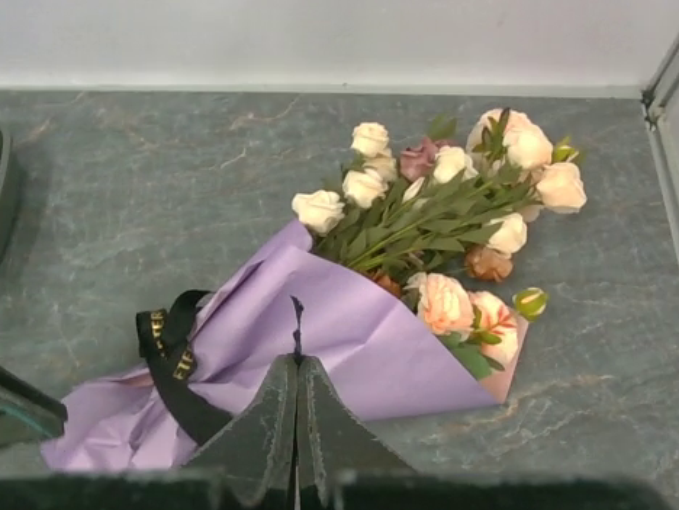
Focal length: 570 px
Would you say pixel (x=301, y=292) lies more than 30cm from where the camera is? Yes.
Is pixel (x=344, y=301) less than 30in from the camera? Yes.
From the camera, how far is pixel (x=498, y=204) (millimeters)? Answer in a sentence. From the viewpoint of this photo, pixel (x=498, y=204) is 540mm away.
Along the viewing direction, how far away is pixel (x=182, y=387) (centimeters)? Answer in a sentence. From the lens, pixel (x=182, y=387) is about 46.3cm away.
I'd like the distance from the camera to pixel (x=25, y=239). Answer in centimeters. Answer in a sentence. Seen from the camera, pixel (x=25, y=239) lies at a depth of 64.8cm.
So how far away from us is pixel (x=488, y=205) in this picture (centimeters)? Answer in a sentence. In camera coordinates, pixel (x=488, y=205) has a depth of 53.7cm.
